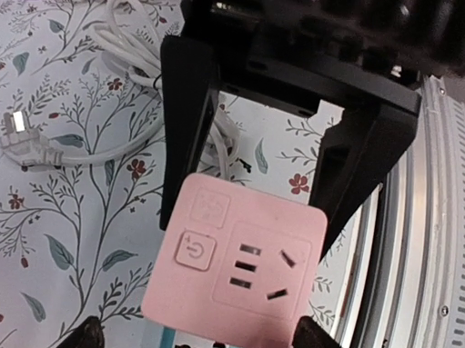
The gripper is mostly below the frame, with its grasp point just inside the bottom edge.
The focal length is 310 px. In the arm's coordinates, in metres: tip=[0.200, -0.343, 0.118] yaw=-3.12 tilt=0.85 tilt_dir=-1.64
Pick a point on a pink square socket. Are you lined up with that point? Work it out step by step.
Pink square socket: at (232, 279)
Spot straight below the gripper: (196, 334)
Offset right in the picture ~ 0.012 m
Offset up in the picture ~ 0.020 m
Picture right, in the arm's axes = (cos(yaw), sin(yaw)) = (cos(-3.12), sin(-3.12)) = (-1.000, -0.022)
Picture up, in the arm's axes = (-sin(yaw), cos(yaw)) = (0.022, -1.000)
Move = offset right * picture right + offset up * picture up = 0.012 * (-1.000, -0.022) + 0.020 * (0.022, -1.000) = (-0.012, -0.020) m
Goal = tip + move = (0.200, -0.343) + (-0.012, -0.020) = (0.188, -0.363) m
Distance to move = sqrt((-0.012)**2 + (-0.020)**2) = 0.023 m
Lined up (within 0.02 m)? 0.023 >= 0.02, so no
